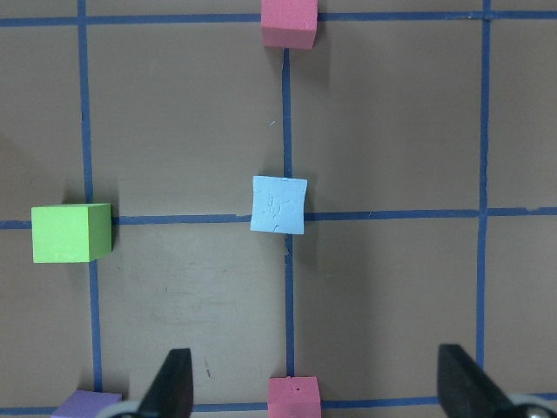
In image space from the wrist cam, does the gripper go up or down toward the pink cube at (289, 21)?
up

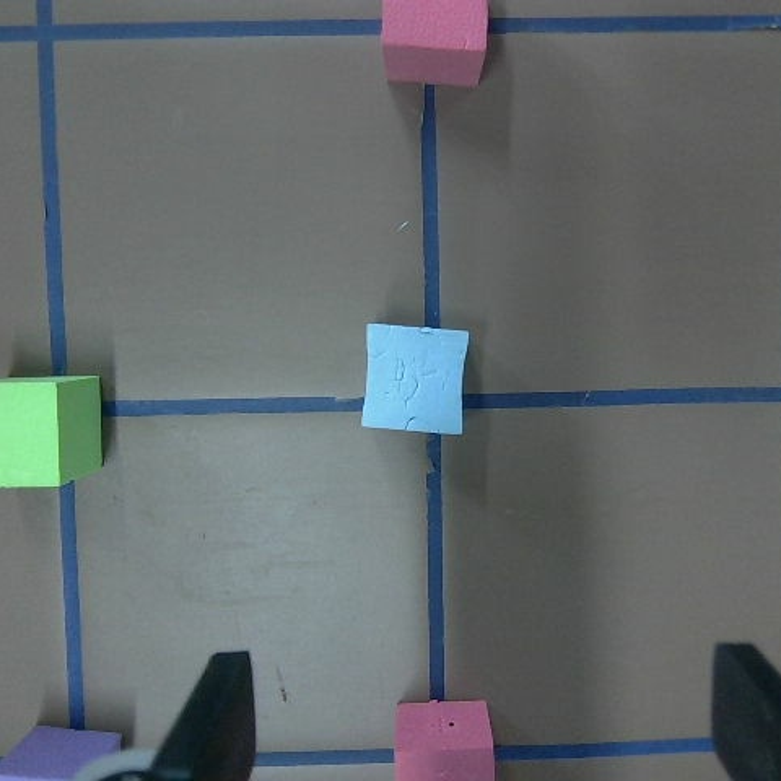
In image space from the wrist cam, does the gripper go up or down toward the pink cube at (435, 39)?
up

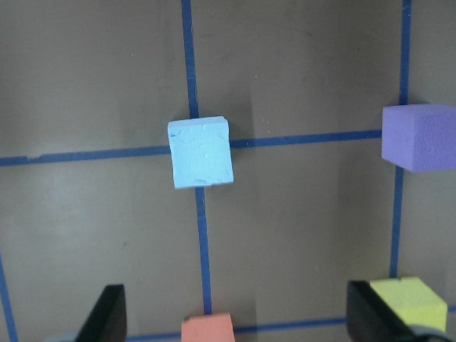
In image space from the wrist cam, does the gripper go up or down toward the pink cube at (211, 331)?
down

